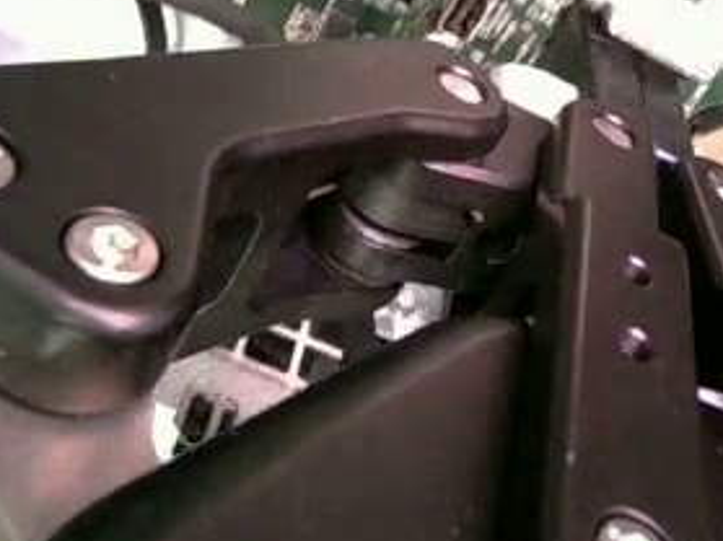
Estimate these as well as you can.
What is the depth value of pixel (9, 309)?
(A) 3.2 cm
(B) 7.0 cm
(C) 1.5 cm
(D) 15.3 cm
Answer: B
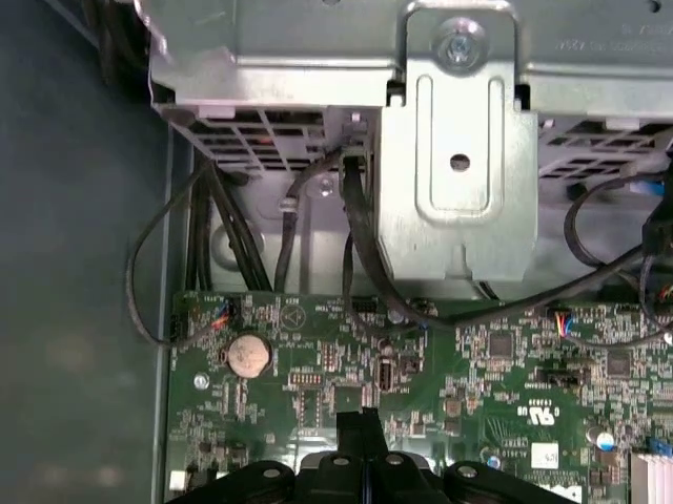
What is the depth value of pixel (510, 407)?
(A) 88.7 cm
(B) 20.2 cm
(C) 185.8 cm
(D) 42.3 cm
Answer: B
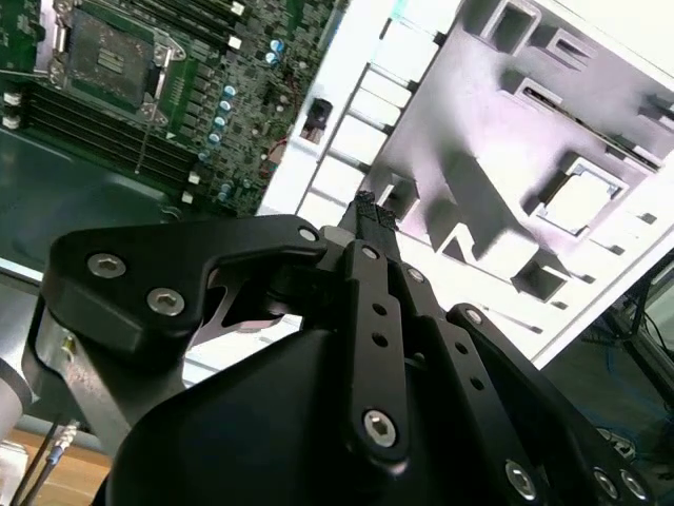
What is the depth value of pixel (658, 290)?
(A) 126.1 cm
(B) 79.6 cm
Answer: A
